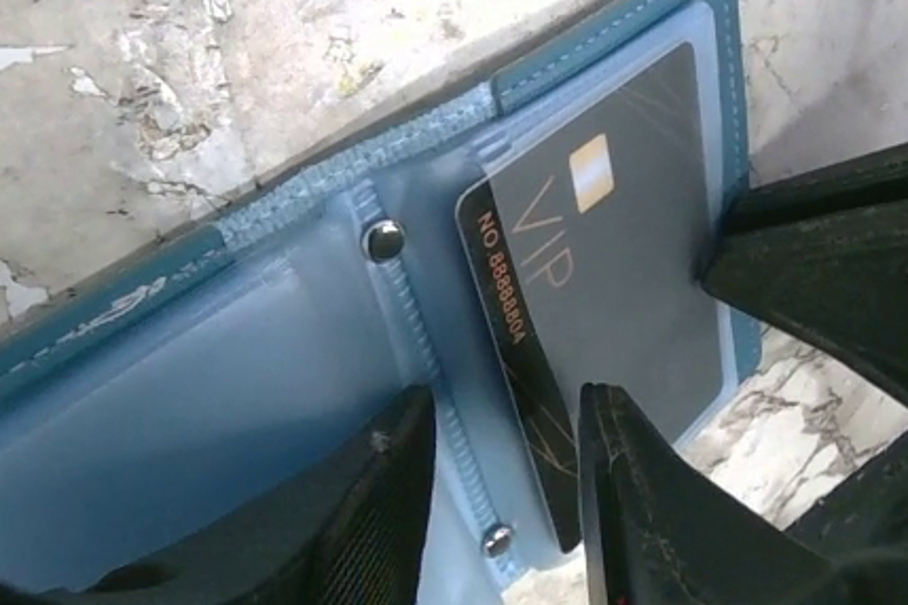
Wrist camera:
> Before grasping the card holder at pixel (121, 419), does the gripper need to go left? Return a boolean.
true
